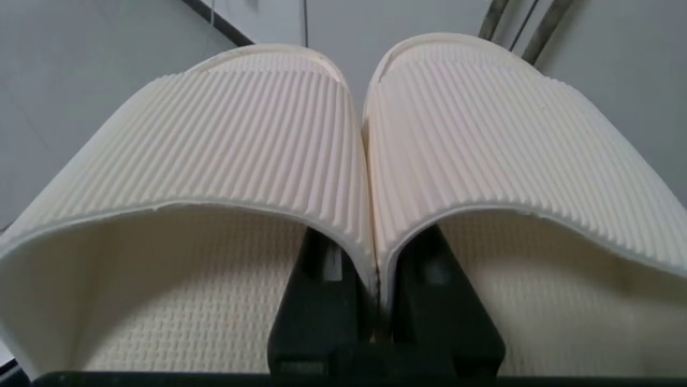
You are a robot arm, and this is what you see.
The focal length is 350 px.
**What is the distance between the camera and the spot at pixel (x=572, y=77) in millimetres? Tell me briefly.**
About 481 millimeters.

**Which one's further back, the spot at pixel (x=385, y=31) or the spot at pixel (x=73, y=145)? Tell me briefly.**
My answer is the spot at pixel (x=73, y=145).

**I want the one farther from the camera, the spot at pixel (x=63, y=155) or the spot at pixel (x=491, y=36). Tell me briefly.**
The spot at pixel (x=63, y=155) is the more distant one.

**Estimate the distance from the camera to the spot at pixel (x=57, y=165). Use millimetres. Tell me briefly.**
It's 1044 millimeters away.

